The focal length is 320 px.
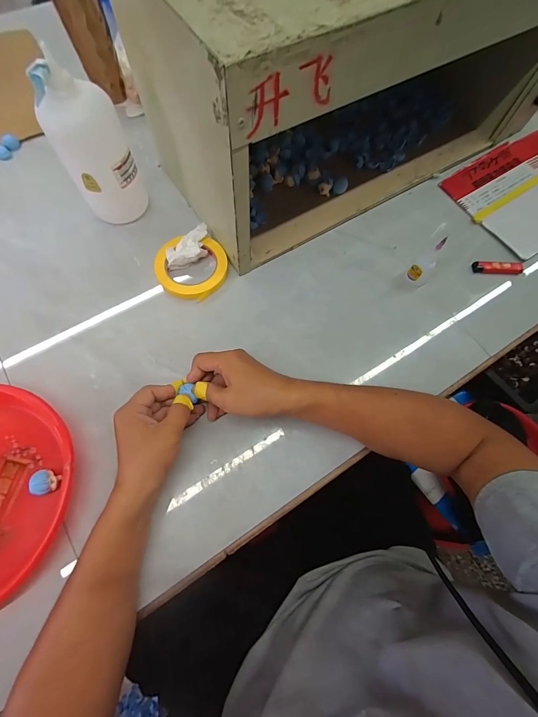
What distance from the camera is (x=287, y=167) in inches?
21.57

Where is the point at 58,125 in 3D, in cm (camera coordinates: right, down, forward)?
(-25.9, -28.7, 39.1)

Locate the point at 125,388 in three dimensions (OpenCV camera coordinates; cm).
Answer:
(-19.6, 4.1, 44.2)

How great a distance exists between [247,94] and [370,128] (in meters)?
0.43

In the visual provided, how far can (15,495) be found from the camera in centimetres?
38.7

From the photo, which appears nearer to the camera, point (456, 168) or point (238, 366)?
point (238, 366)

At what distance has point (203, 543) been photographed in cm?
38.2

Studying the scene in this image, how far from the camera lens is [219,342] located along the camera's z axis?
46.7 cm

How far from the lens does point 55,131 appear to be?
0.40 metres

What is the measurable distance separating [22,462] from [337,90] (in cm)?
55.3

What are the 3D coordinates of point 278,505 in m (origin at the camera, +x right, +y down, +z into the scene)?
(0.011, 0.182, 0.398)

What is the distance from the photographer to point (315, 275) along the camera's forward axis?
51.3cm

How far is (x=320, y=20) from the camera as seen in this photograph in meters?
0.27

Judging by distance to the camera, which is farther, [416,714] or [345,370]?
[345,370]

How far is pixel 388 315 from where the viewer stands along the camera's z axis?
0.49 m

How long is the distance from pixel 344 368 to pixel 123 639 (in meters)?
0.39

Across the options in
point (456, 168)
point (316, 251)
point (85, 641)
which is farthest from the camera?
point (456, 168)

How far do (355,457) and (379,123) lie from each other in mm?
605

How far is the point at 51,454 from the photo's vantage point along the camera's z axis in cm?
40.1

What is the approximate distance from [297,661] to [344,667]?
5.8 cm

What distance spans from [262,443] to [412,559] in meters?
0.29

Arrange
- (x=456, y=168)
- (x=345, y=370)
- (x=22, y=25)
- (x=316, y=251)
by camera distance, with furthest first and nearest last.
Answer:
1. (x=22, y=25)
2. (x=456, y=168)
3. (x=316, y=251)
4. (x=345, y=370)

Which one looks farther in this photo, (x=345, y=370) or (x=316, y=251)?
(x=316, y=251)
